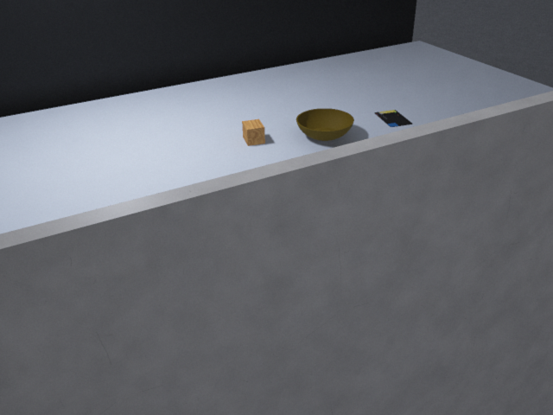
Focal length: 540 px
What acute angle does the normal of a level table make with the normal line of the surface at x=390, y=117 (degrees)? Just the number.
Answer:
0
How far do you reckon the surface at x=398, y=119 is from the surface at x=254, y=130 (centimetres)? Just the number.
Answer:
33.7
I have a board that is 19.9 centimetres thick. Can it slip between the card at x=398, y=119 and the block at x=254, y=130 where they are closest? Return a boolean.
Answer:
True
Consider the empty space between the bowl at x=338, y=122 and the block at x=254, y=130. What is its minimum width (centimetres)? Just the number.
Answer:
7.0
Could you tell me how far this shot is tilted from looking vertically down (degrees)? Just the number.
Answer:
58
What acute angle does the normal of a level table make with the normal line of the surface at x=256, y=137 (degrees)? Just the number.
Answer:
90
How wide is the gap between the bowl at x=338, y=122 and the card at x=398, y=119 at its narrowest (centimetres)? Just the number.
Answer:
9.6
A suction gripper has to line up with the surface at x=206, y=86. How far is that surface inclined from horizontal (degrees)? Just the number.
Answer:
0
